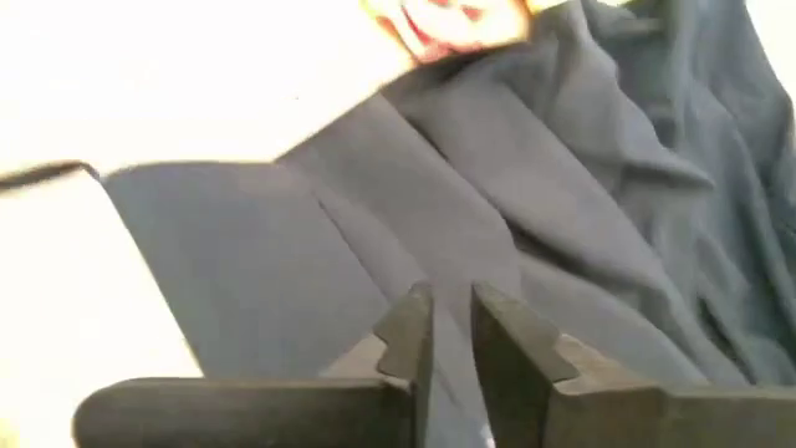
Question: Robot, is the cloth at <562, 168> under 320 millimeters from your finger tips? (Y/N)
Answer: Y

